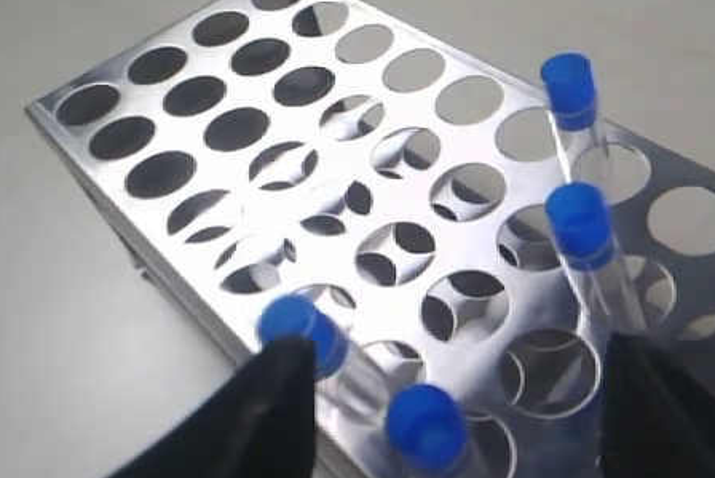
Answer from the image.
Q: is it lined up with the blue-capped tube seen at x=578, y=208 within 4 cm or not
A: Yes.
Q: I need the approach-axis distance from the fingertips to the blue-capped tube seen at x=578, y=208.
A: 1.4 in.
